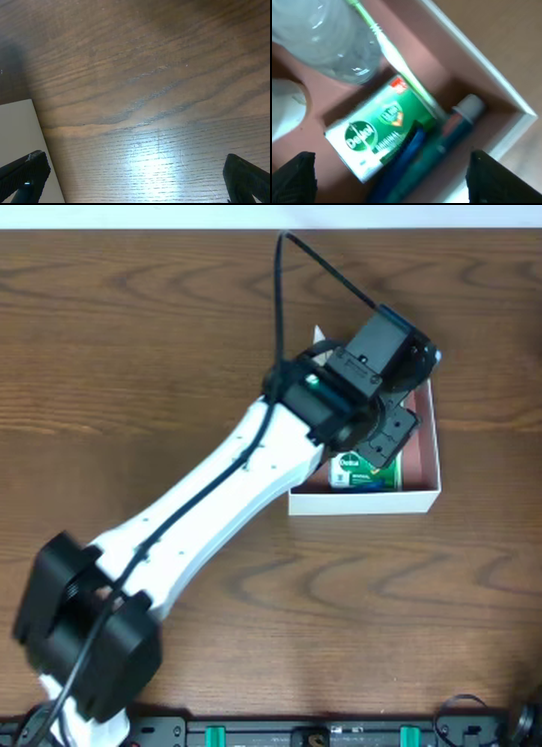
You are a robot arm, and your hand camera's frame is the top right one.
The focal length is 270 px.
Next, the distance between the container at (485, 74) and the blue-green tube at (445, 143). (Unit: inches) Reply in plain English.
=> approx 3.1 inches
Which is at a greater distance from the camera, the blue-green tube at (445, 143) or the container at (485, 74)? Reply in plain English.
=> The blue-green tube is more distant.
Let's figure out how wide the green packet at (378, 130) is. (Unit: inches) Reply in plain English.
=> About 2.0 inches across.
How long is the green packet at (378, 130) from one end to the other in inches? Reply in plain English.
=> It's about 3.5 inches long.
